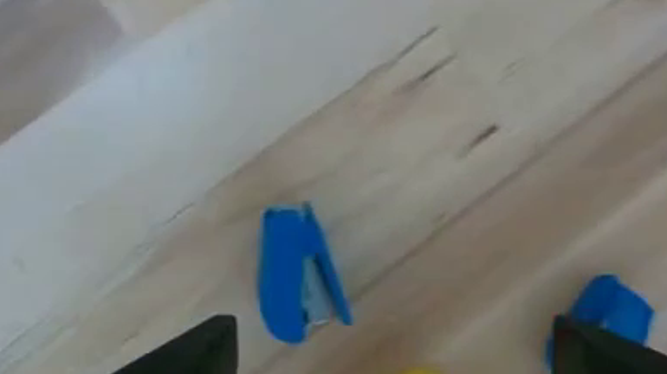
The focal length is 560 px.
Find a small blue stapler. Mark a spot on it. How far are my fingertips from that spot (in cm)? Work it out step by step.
Where the fingertips would meet: pixel (398, 338), depth ≈ 11.0 cm
Small blue stapler: pixel (302, 295), depth ≈ 16.1 cm
Forward = object depth − fingertip depth = 16.1 − 11.0 = 5.1 cm
Right of the fingertips ≈ -2.3 cm
Down from the fingertips ≈ -0.4 cm
Distance = √(forward² + right² + down²) = √(5.1² + (-2.3)² + (-0.4)²) = 5.6 cm
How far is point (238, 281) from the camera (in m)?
0.17
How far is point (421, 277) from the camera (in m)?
0.18
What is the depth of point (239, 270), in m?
0.17
